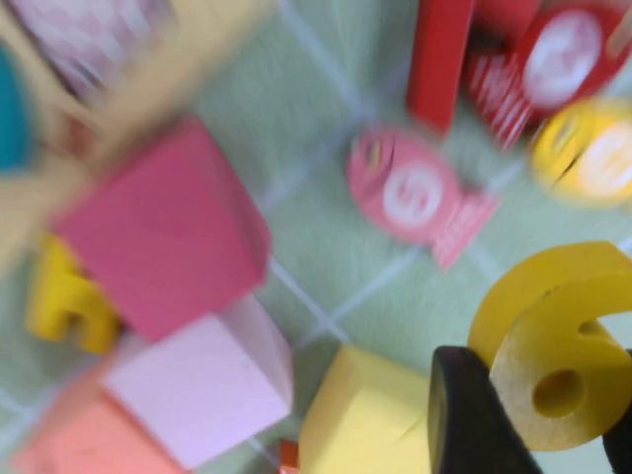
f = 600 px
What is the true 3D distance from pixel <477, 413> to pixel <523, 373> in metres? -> 0.021 m or so.
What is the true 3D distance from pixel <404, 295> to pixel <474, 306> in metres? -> 0.024 m or so.
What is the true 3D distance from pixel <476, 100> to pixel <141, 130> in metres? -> 0.095 m or so.
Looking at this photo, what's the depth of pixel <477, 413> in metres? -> I'd estimate 0.089 m.
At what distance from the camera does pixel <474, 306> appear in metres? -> Its depth is about 0.196 m.
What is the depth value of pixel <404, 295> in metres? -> About 0.193 m.
